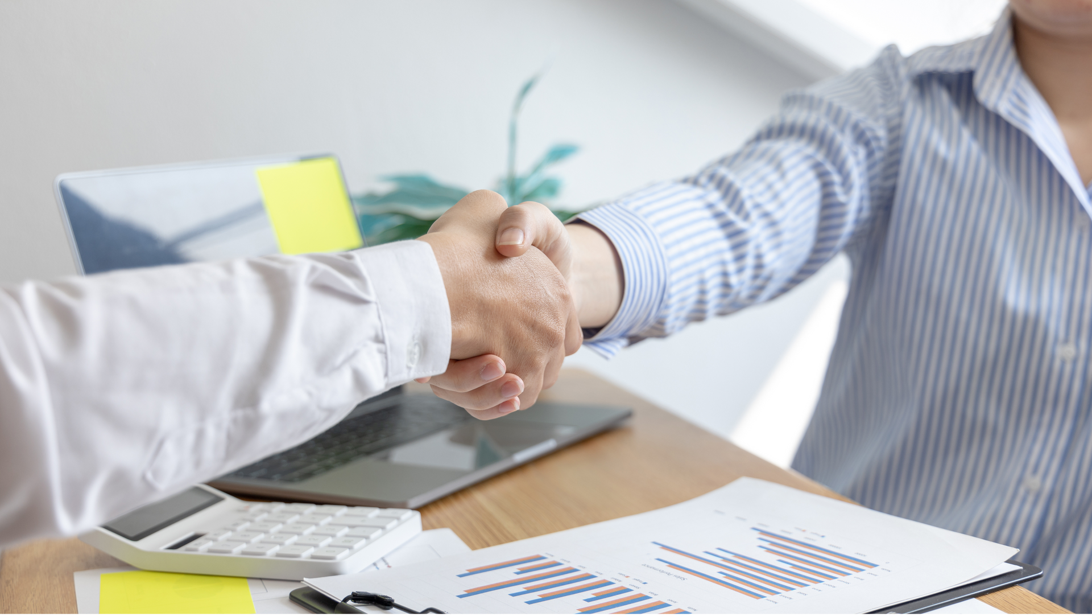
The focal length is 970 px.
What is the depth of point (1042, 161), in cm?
77.6
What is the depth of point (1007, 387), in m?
0.766
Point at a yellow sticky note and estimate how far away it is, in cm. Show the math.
Position in the image: (309, 206)
Edge pixels: (273, 167), (347, 249)
Span in pixels = sqrt((347 - 273)**2 + (249 - 167)**2) = 110 px
Real span ~ 9.1 cm
Depth = focal length * real span / span in pixels = 970 * 9.1 / 110 = 80.2 cm
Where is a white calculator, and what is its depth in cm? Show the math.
Position in the image: (253, 537)
Edge pixels: (80, 537), (414, 534)
Span in pixels = sqrt((414 - 80)**2 + (537 - 534)**2) = 334 px
Real span ~ 19.0 cm
Depth = focal length * real span / span in pixels = 970 * 19.0 / 334 = 55.2 cm
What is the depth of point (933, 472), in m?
0.794
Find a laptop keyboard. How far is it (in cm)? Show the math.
Position in the image: (356, 440)
Edge pixels: (225, 477), (459, 407)
Span in pixels = sqrt((459 - 225)**2 + (477 - 407)**2) = 244 px
Real span ~ 18.2 cm
Depth = focal length * real span / span in pixels = 970 * 18.2 / 244 = 72.4 cm
